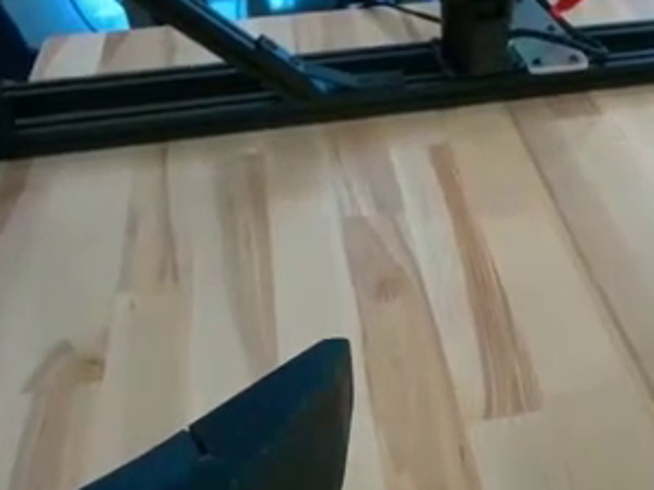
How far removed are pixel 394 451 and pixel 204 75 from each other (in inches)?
13.74

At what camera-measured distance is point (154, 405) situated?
0.374m

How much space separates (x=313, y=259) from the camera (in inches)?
17.28

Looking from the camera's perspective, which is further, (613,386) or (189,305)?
(189,305)

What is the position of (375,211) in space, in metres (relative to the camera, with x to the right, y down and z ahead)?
(0.033, -0.022, 0.465)

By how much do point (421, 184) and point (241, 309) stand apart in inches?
5.87

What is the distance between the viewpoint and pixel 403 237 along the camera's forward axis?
0.445 metres

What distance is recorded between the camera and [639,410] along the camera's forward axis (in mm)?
330

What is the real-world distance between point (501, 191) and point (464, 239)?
0.054 meters

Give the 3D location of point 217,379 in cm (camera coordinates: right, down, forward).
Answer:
(-5.4, 6.9, 38.1)

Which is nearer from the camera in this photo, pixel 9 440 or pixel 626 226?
pixel 9 440

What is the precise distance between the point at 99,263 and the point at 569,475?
30.0 centimetres

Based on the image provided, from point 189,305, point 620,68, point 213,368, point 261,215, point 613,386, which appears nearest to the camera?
point 613,386

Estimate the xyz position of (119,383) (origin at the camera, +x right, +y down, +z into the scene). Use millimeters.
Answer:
(-104, 71, 387)

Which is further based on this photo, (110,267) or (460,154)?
(460,154)

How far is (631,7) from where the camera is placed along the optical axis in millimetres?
633

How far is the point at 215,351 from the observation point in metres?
0.395

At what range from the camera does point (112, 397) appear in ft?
1.252

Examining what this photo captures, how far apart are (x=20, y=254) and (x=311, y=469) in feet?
1.396

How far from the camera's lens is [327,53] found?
0.578 metres

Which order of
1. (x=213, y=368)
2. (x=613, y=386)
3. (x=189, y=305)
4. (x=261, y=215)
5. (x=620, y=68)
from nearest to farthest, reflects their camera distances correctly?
(x=613, y=386) < (x=213, y=368) < (x=189, y=305) < (x=261, y=215) < (x=620, y=68)

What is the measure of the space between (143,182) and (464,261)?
0.751ft

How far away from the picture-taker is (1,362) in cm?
40.8
